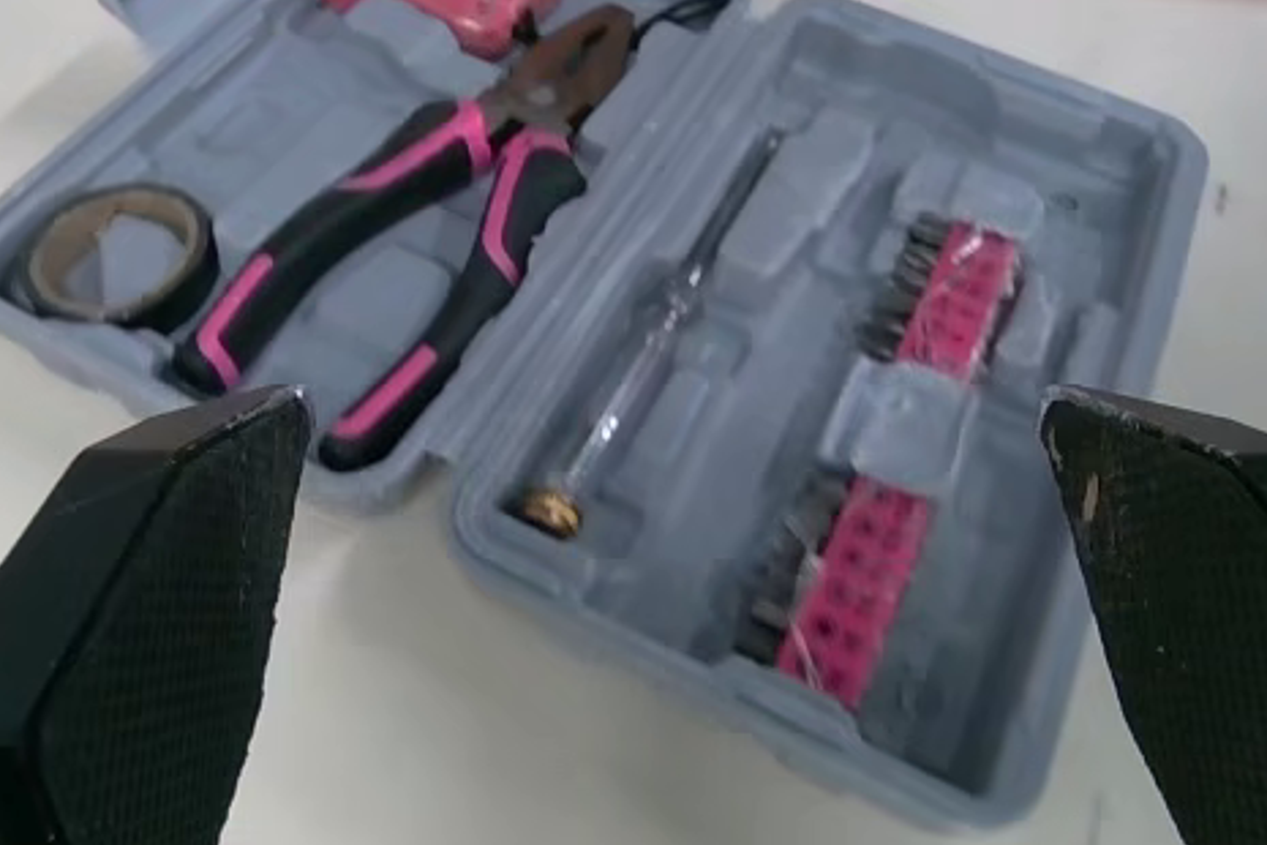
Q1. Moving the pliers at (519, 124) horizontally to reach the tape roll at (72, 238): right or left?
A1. Left.

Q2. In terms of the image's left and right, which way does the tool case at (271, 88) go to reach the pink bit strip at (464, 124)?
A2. Right.

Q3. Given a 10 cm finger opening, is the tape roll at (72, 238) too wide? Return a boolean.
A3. False

